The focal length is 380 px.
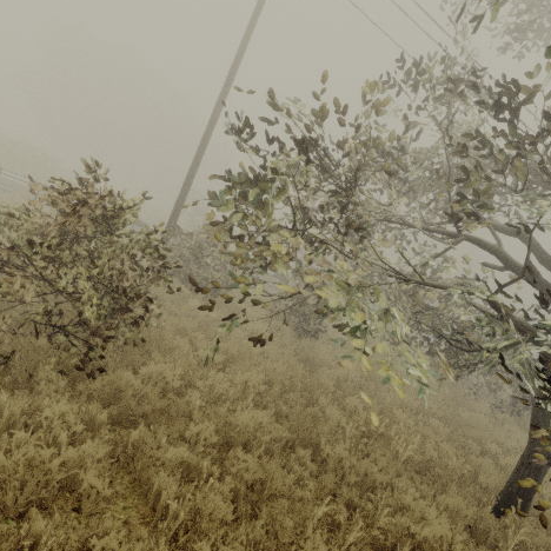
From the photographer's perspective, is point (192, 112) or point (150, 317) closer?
point (150, 317)

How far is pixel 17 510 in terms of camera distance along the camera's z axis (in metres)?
3.65

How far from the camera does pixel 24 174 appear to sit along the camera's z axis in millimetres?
23467

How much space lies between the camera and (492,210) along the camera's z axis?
478 centimetres

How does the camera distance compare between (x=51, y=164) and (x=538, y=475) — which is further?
(x=51, y=164)

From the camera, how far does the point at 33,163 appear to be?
25.3m

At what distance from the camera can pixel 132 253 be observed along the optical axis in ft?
20.2

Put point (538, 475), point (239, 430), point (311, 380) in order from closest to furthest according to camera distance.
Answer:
point (239, 430)
point (538, 475)
point (311, 380)

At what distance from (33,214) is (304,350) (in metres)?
8.08

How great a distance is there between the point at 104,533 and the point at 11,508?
828 mm

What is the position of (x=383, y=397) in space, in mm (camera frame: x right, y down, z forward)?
(2659, 2930, 9322)

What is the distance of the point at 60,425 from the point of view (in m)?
4.30

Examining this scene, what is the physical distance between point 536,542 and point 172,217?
1164 centimetres

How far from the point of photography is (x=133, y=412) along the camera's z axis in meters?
5.36

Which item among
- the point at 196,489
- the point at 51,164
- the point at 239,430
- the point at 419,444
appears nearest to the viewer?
the point at 196,489

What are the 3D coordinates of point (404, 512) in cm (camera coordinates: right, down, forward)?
(172, 309, 513)

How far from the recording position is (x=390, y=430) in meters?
7.39

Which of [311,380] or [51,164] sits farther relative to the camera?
[51,164]

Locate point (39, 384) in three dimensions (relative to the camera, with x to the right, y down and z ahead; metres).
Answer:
(-3.13, 1.42, 5.35)

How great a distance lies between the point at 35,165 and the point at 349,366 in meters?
29.8

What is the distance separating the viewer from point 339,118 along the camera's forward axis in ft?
14.8
